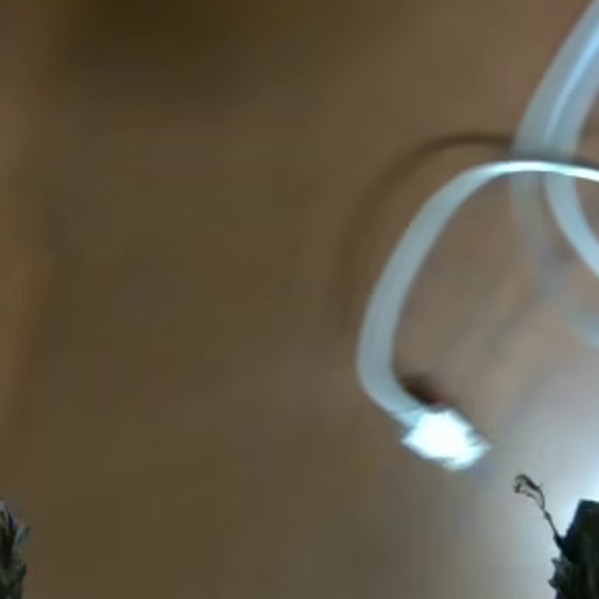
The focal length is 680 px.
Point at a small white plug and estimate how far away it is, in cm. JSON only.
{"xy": [439, 439], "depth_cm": 23.7}
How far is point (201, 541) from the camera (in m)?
0.271
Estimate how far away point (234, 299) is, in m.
0.242
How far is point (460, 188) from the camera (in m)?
0.215
